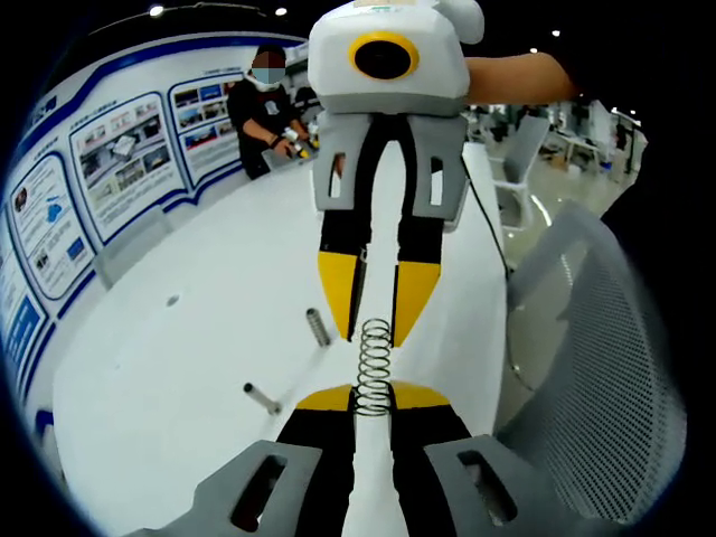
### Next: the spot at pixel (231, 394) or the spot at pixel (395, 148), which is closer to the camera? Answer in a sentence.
The spot at pixel (231, 394) is nearer the lens.

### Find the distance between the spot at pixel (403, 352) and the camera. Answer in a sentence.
The depth is 25.8 cm.

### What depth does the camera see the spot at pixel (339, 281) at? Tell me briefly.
About 11.7 cm.

